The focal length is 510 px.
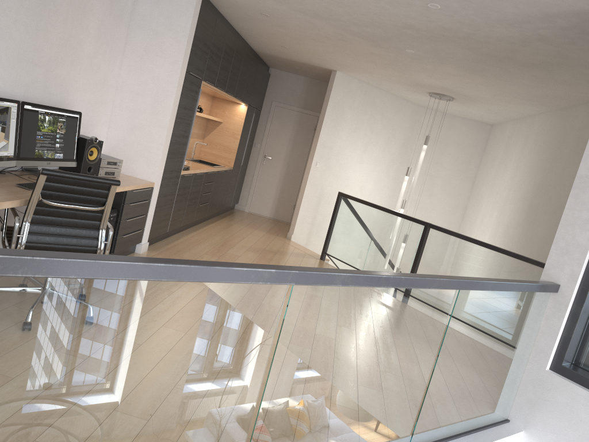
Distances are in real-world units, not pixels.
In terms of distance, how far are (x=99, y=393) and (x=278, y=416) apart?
2.29 feet

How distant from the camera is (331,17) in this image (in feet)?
15.6

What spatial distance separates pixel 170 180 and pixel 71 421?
174 inches

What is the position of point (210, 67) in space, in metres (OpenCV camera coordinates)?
(-0.96, -1.77, 5.87)

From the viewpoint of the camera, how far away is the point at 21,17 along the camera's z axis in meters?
3.49

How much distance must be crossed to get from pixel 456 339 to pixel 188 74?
3.94 meters

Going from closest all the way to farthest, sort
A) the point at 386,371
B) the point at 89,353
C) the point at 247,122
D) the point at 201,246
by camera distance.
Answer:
the point at 89,353 → the point at 386,371 → the point at 201,246 → the point at 247,122

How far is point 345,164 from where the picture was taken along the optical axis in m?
8.36

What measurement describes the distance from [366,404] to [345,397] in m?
0.16

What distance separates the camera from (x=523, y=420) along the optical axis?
3.06 meters

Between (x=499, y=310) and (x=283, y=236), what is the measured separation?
5.72 metres

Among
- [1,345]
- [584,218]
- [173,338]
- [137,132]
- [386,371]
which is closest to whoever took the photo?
[1,345]

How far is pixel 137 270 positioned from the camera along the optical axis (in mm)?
1309

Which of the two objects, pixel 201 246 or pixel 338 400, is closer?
pixel 338 400

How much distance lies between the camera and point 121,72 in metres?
5.04

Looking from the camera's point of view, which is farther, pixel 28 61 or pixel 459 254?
pixel 459 254

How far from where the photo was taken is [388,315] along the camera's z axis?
2.07m

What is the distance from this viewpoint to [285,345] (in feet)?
5.74

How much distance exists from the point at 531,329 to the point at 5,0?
3858 millimetres

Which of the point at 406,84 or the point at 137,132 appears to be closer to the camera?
the point at 137,132

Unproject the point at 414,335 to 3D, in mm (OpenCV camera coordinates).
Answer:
(522, 497, 2222)

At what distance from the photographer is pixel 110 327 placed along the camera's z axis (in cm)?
133

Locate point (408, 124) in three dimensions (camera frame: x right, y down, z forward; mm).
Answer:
(2020, -1715, 9025)
